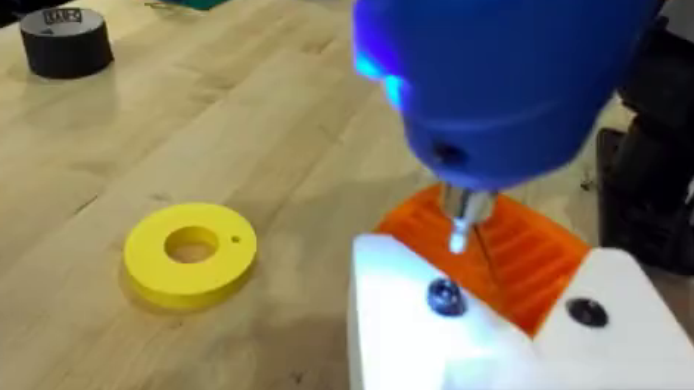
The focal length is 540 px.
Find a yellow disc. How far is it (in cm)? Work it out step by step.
Location: (180, 286)
Opposite edges: (124, 256), (254, 256)
Size in the image = 254 - 124 = 130 px
True size: about 8.5 cm
Distance from the camera = focal length * true size / size in the image = 540 * 8.5 / 130 = 35.3 cm
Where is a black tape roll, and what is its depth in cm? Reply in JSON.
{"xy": [65, 40], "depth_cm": 54.7}
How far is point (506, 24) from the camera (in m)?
0.073
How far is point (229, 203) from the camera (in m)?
0.430
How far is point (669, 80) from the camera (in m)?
0.385
